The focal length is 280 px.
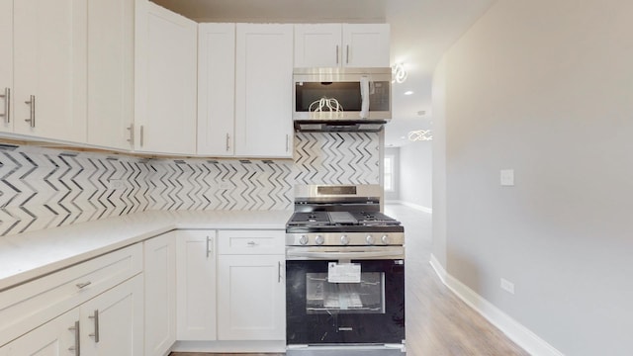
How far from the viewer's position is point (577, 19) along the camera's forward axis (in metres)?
1.64

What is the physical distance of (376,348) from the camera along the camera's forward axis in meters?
1.77

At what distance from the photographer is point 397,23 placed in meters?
2.72

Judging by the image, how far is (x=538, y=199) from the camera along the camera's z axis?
1.92 metres

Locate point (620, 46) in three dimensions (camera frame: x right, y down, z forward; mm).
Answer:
(1530, -659, 1400)

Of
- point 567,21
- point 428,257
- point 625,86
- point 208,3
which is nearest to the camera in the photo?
point 625,86

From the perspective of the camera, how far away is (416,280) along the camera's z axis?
330 cm

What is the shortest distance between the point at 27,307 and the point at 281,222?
1241mm

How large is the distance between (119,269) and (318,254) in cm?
107

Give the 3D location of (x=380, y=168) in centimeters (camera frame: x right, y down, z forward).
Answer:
(56, -8, 246)

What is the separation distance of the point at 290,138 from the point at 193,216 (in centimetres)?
96

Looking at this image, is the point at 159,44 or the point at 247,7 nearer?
the point at 159,44

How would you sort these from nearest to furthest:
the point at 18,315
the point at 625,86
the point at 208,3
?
the point at 18,315, the point at 625,86, the point at 208,3

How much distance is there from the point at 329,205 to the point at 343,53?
1235 mm

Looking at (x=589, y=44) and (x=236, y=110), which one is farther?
(x=236, y=110)

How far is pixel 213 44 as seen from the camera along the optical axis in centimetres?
218

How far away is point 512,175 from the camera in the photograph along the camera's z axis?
216cm

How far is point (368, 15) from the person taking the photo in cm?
257

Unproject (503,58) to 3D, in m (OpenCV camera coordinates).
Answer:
(1.54, -0.98, 2.28)

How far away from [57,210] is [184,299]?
932mm

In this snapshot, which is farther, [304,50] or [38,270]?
[304,50]

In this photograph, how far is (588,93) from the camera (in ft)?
5.11

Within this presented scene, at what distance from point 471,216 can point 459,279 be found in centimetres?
72
